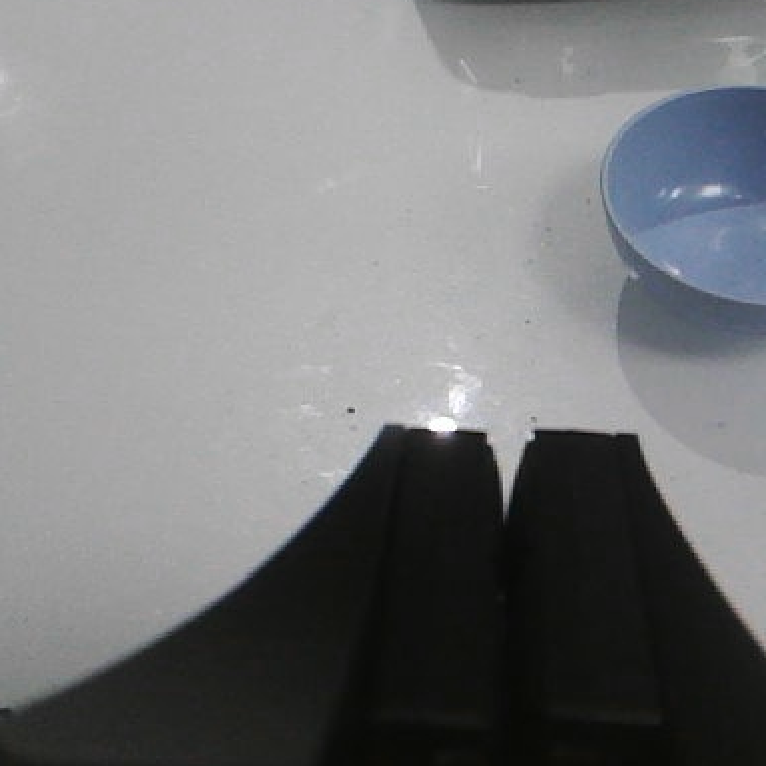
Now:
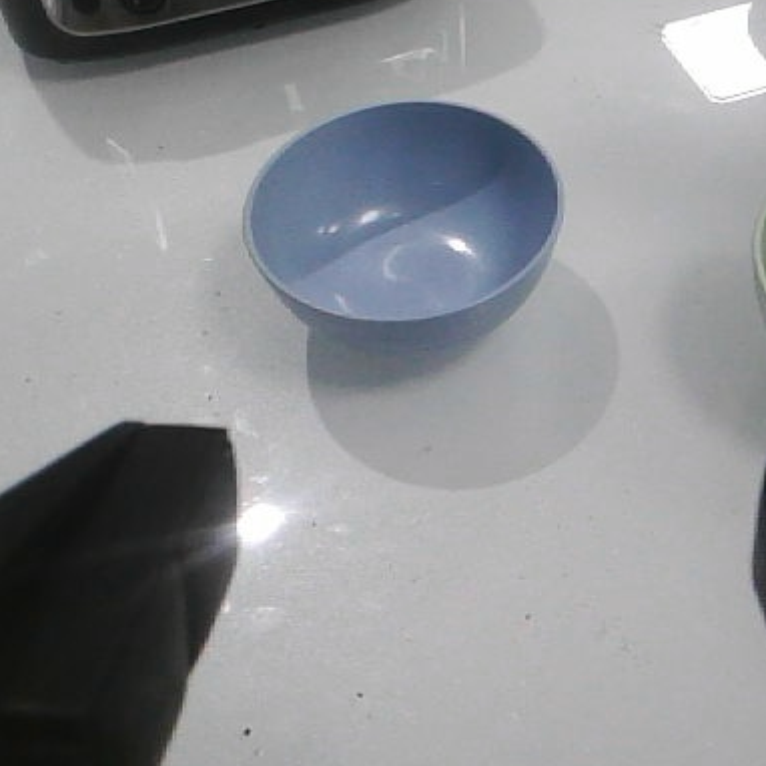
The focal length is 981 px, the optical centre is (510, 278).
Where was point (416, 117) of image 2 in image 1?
out of view
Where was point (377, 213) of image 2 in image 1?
[720, 189]
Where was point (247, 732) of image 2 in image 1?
hidden
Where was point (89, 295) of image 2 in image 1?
[435, 201]
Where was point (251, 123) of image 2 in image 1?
[602, 75]
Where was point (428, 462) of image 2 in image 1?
[719, 438]
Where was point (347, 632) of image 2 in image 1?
hidden
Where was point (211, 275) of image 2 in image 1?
[544, 210]
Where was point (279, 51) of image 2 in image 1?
[639, 11]
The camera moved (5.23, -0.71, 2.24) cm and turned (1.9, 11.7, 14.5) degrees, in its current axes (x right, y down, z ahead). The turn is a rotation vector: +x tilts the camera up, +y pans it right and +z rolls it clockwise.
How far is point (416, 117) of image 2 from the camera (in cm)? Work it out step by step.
Match in image 1: out of view, so can't triangulate
Depth by eye ≈ 46.3 cm
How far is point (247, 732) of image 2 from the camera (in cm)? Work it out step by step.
Match in image 1: hidden, so can't triangulate
Depth by eye ≈ 33.3 cm
